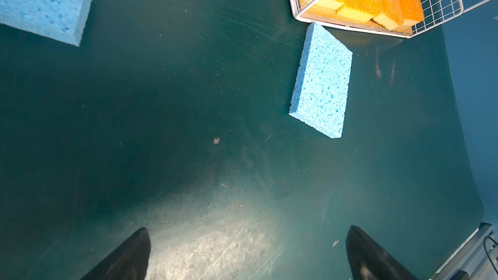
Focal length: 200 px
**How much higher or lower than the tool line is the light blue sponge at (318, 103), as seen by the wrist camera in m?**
up 0.002 meters

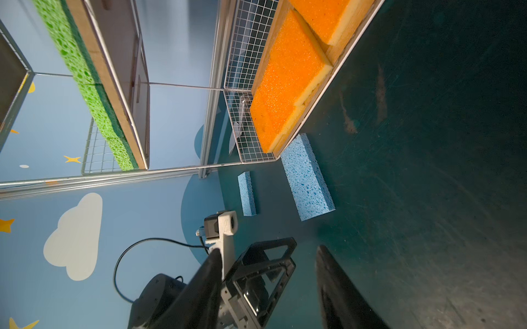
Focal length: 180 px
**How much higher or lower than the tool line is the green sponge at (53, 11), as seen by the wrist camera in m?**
up 0.110 meters

